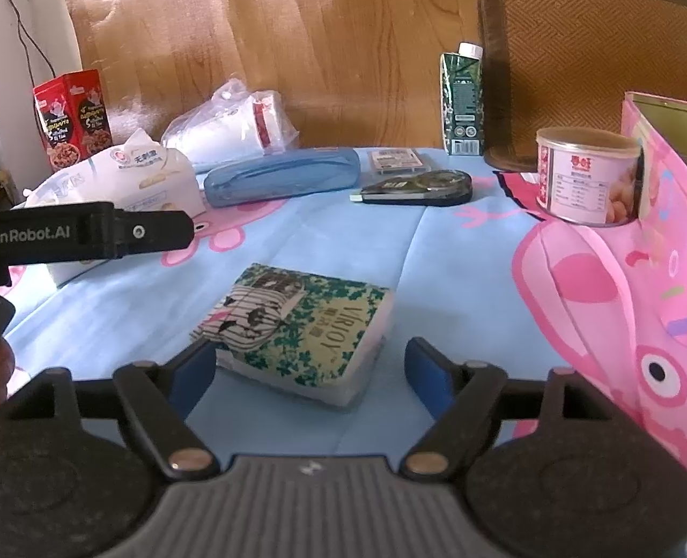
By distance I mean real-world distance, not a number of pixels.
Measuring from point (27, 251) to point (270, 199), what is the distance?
25.4 cm

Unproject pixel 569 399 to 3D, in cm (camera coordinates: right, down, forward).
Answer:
(5.1, 2.8, 7.8)

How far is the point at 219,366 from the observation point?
0.168 metres

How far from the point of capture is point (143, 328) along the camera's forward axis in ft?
0.656

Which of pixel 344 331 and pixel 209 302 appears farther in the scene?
pixel 209 302

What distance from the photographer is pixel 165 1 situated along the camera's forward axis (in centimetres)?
46.6

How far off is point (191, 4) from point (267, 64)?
0.165 metres

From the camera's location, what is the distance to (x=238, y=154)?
44.2 cm

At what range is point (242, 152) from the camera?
1.447 feet

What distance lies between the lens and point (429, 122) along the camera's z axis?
0.483 m

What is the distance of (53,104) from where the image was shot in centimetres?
42.8

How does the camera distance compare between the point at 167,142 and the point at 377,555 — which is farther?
the point at 167,142

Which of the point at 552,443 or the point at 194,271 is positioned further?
the point at 194,271

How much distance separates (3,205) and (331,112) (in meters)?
0.660

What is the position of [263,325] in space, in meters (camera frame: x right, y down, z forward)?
(-0.031, 0.019, 0.156)

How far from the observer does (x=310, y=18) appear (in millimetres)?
443

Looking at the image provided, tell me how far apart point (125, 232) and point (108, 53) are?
65.2 centimetres

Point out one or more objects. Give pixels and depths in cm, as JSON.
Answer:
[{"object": "cartoon tablecloth", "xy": [372, 250], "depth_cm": 24.5}, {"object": "green-patterned tissue pack", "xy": [303, 333], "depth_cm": 15.1}]
